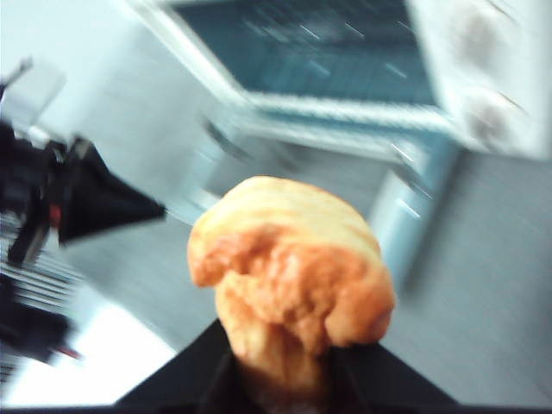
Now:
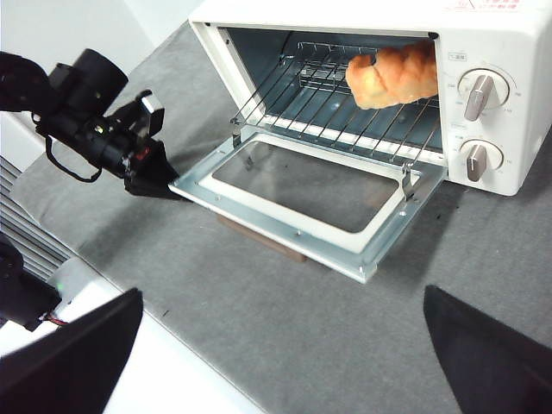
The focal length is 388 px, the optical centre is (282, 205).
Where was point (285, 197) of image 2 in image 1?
hidden
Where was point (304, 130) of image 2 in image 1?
[293, 109]
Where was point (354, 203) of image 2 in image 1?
[359, 187]
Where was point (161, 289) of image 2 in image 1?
[167, 309]
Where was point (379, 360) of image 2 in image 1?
hidden
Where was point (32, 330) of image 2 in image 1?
[51, 364]
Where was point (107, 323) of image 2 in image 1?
on the gripper
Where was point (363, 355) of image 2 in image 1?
hidden
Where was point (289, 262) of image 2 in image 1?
hidden
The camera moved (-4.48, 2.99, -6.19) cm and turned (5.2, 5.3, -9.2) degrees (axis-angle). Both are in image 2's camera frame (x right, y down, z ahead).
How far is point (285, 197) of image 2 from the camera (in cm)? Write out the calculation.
Same point in image 1: hidden, so can't triangulate
Depth ≈ 50.9 cm
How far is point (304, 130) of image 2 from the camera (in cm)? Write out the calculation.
Same point in image 1: (293, 109)
Lens distortion: small
Corrected for the turn = (293, 109) rotated by (-5.2, -5.3, 9.2) degrees = (269, 146)
Shift in x = 269 - 304 = -35 px
Pixels from centre = 269 - 282 = -13 px
Depth = (focal length × move right - pixels from centre × move ahead) / shift = (388 × (-4.48) - (-13) × (-6.19)) / (-35) = (-1738.24 - 80.47) / (-35) = -1818.71 / (-35) = 52.0 cm
